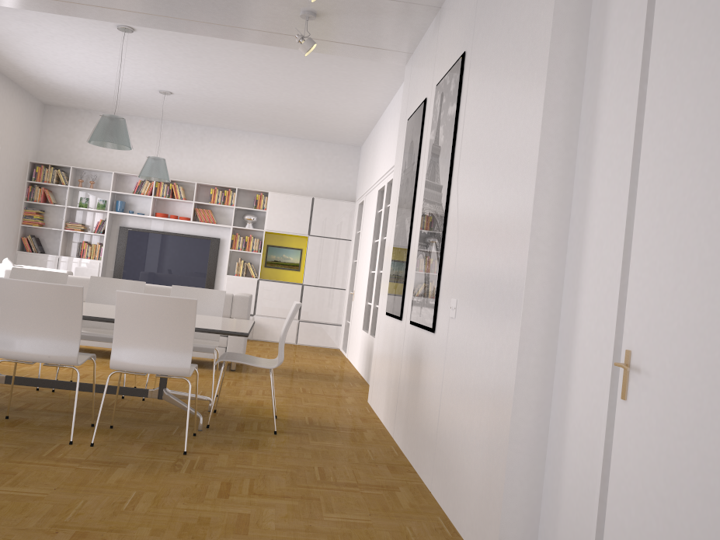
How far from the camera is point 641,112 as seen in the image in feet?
7.65

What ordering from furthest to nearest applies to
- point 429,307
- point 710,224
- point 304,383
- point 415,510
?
point 304,383 → point 429,307 → point 415,510 → point 710,224

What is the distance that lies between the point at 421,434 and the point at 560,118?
227cm

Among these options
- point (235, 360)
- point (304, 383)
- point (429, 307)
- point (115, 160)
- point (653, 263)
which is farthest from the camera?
point (115, 160)

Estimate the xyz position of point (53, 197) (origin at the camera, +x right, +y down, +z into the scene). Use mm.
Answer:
(-5035, -1186, 11199)

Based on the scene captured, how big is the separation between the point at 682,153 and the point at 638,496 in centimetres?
103

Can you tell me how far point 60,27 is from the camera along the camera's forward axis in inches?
288

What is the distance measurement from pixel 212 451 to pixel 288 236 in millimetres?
7681

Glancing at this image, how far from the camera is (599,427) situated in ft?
7.94

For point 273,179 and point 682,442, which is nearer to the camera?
point 682,442

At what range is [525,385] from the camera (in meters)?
2.82

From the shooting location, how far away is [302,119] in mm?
10364

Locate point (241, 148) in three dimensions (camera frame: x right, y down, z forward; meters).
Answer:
(-2.04, -2.10, 11.75)

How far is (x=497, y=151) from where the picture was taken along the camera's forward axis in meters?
3.41

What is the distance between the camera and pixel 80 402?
5.17 m

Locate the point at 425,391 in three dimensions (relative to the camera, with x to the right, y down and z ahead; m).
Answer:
(0.41, 0.77, 4.36)

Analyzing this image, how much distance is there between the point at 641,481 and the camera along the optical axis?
6.83 ft

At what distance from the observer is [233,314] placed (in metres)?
7.59

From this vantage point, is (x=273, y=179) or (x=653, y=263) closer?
(x=653, y=263)

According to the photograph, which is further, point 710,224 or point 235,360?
point 235,360

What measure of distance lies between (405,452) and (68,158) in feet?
29.5

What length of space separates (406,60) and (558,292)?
4.36 metres

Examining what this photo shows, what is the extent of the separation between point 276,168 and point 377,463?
811cm
